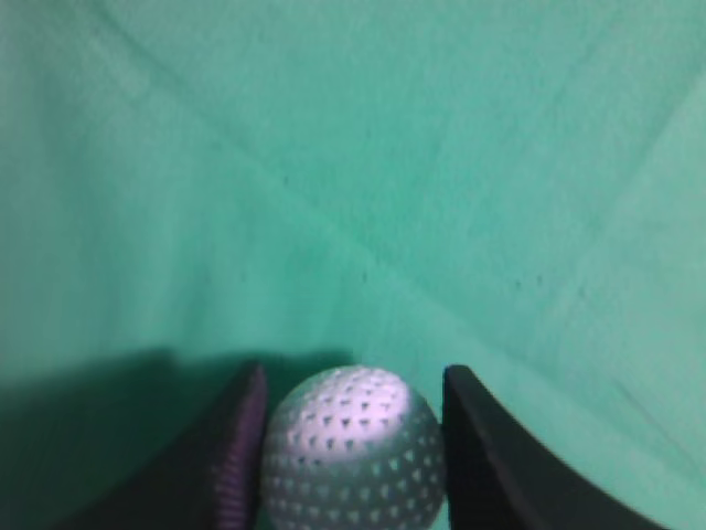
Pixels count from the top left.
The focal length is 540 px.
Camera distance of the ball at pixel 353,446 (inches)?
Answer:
About 4 in.
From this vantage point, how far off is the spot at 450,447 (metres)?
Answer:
Approximately 0.10 m.
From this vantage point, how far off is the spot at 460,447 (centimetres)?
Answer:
Looks like 10 cm.
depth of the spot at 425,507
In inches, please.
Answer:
Its depth is about 4 in.
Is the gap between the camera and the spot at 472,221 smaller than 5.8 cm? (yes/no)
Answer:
No.
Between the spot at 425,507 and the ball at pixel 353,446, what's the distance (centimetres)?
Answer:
~2 cm
